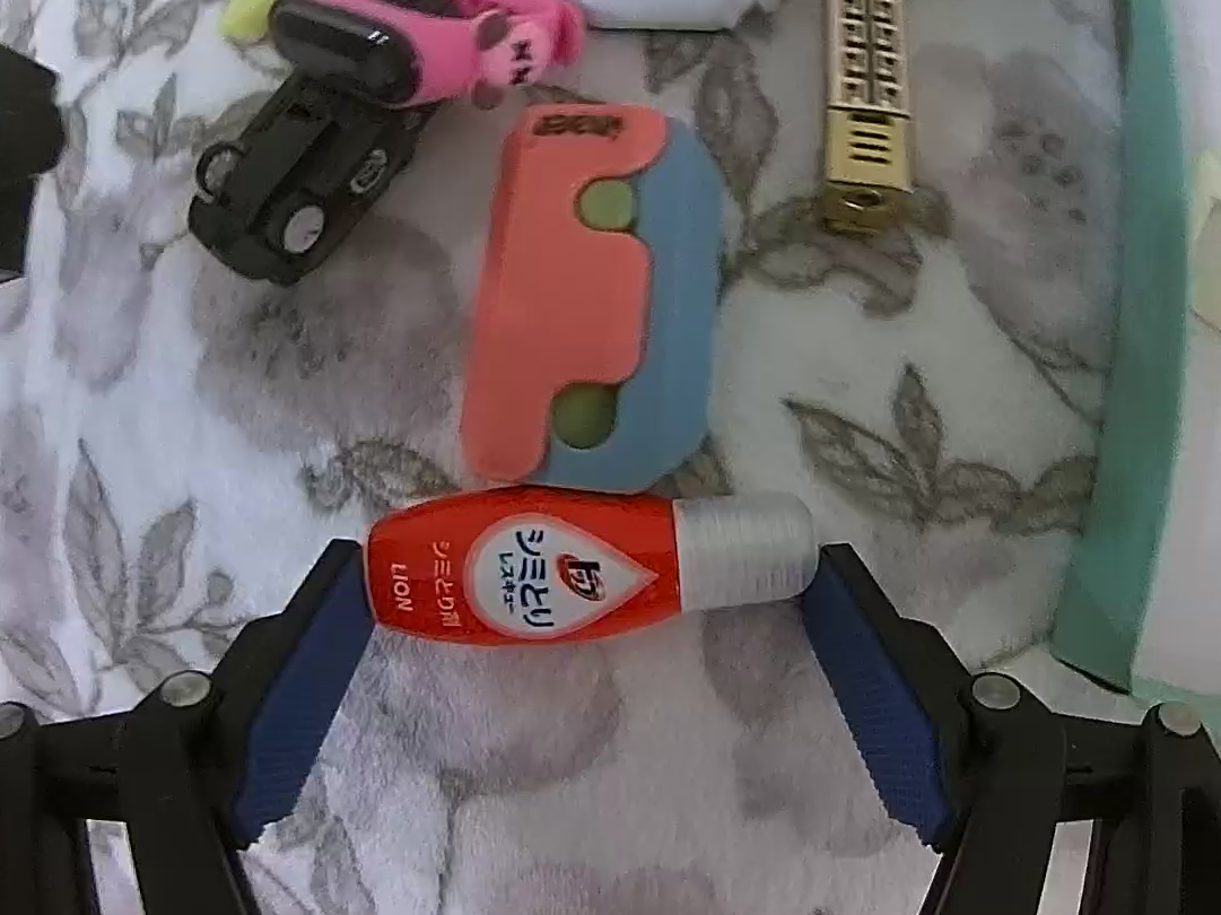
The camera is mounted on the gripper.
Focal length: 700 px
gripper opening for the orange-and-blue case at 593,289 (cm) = 4.3
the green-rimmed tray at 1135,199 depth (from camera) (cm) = 11.0
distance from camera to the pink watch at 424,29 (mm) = 116
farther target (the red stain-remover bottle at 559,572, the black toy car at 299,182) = black toy car
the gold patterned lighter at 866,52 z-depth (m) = 0.117
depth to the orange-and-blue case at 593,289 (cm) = 11.8
